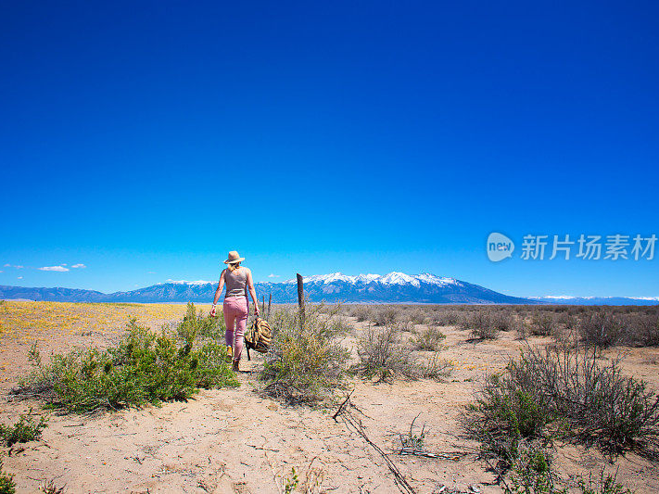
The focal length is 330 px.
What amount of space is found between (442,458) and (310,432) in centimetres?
145

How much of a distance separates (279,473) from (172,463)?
0.99 meters

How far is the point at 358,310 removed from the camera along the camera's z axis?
2812 centimetres

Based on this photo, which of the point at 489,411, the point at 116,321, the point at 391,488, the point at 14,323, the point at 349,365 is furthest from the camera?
the point at 116,321

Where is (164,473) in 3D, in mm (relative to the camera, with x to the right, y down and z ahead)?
(-1450, 1999, 2836)

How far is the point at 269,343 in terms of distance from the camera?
6115 millimetres

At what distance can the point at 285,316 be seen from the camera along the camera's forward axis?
8.77 m

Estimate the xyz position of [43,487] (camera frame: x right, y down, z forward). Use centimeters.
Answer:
(-221, 187, 247)

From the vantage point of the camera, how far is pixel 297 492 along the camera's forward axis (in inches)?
106

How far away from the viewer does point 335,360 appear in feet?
21.0

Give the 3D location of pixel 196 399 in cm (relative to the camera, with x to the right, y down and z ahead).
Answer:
(-189, 219, 459)

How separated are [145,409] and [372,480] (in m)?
2.94

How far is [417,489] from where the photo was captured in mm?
2817

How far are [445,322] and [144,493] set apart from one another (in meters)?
19.5

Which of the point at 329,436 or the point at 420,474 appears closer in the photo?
the point at 420,474

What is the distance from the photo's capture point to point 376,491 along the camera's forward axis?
276cm

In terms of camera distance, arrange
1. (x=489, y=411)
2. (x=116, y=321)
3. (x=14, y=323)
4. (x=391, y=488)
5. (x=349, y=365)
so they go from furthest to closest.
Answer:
(x=116, y=321) > (x=14, y=323) > (x=349, y=365) > (x=489, y=411) > (x=391, y=488)

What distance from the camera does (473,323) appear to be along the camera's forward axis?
14994 millimetres

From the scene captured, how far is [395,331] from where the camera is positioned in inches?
273

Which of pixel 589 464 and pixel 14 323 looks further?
pixel 14 323

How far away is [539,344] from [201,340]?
11776 millimetres

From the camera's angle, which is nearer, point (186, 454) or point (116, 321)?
point (186, 454)

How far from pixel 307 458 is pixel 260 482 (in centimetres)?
57
